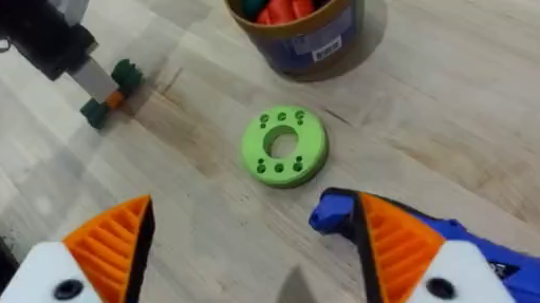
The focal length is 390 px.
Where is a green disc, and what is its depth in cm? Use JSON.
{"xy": [283, 172], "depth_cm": 38.3}
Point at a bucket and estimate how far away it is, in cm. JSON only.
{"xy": [304, 45], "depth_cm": 36.8}
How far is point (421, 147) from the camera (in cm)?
36.3
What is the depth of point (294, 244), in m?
0.38
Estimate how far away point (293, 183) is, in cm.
38.7
